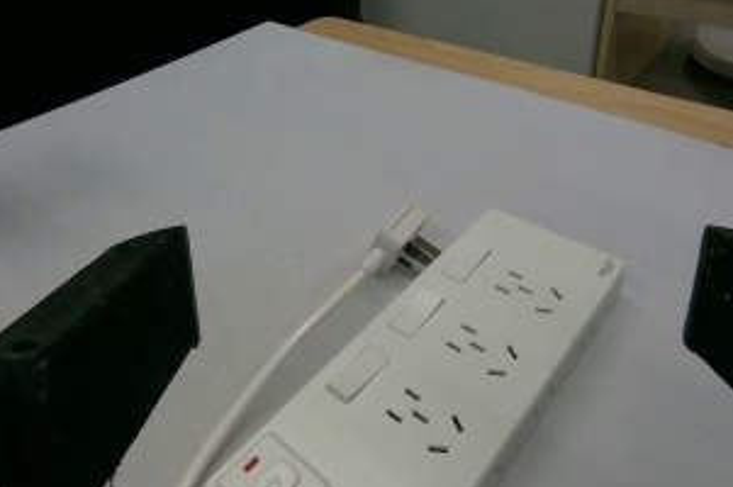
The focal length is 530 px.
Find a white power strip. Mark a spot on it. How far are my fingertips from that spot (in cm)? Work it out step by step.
Where the fingertips would meet: at (433, 239), depth: about 11.2 cm
White power strip: at (412, 420), depth: about 21.9 cm
Forward = object depth - fingertip depth = 21.9 - 11.2 = 10.7 cm
Right of the fingertips: about 0.0 cm
Down from the fingertips: about 8.1 cm
Total distance = sqrt(forward^2 + right^2 + down^2) = sqrt(10.7^2 + 0.0^2 + 8.1^2) = 13.4 cm
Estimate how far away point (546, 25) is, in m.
1.518
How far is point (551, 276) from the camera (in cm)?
27.4
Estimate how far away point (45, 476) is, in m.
0.061
